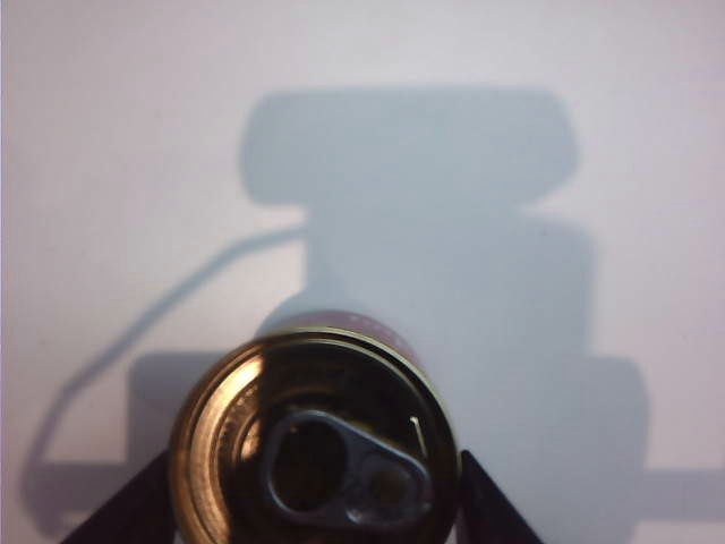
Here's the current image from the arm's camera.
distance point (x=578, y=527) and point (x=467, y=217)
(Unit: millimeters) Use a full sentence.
The distance from point (x=578, y=527) to point (x=467, y=217) is 90 mm.
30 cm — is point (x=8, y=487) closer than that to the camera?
yes
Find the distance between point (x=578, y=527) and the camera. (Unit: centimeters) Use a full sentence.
Relative to the camera, point (x=578, y=527) sits at a depth of 14.2 cm.
